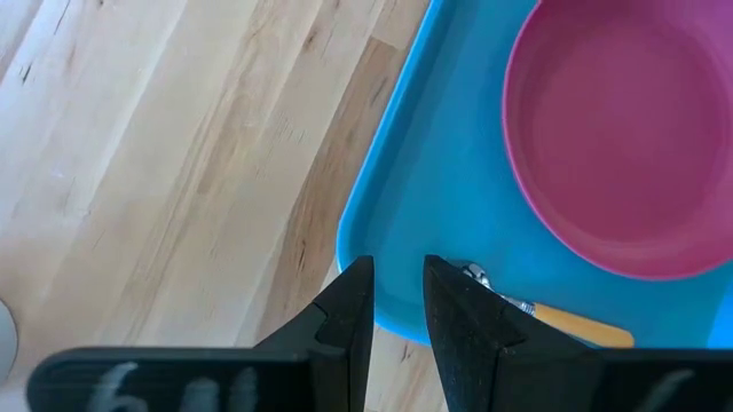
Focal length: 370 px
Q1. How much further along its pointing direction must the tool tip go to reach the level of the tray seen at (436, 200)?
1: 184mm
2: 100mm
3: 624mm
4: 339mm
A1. 1

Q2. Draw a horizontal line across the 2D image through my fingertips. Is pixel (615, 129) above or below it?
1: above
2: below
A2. 1

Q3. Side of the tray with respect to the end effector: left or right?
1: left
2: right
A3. 2

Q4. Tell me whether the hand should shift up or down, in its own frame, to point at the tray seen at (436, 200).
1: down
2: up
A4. 1

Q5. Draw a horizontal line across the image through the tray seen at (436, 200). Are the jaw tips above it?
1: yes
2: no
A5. 2

